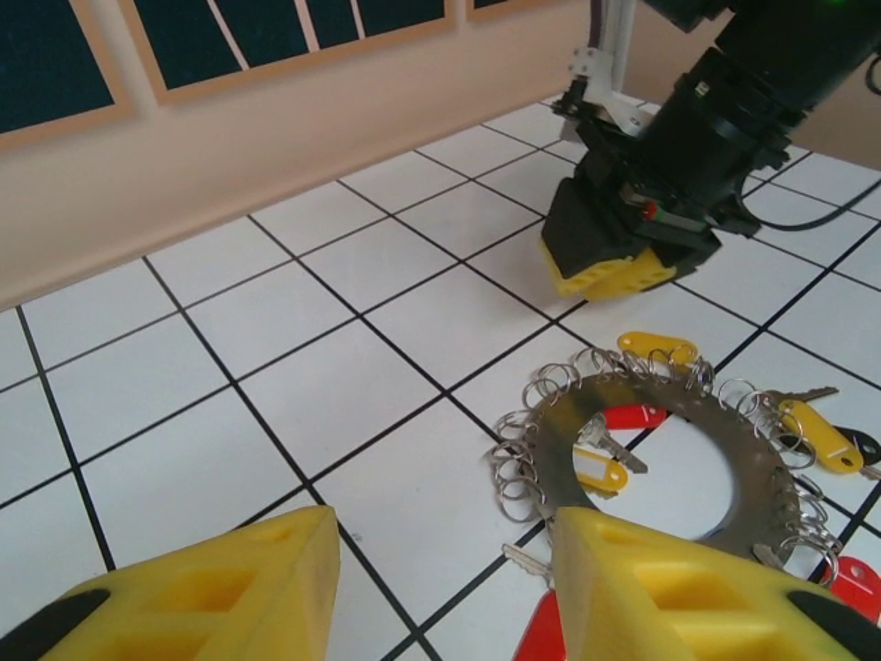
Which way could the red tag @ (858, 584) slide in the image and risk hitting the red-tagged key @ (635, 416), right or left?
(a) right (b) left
b
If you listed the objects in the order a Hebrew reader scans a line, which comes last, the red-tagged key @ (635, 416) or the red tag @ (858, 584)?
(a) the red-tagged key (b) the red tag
a
